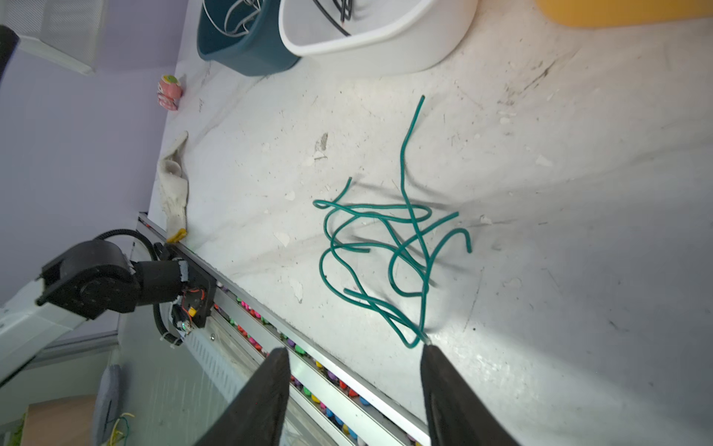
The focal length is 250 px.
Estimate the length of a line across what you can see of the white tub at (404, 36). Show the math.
Physical size ≈ 14.5 cm
Edges: (281, 38), (462, 38)
Size in pixels = 462 - 281 = 181 px
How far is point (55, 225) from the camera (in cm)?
50.5
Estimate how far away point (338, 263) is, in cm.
23.8
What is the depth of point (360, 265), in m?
0.223
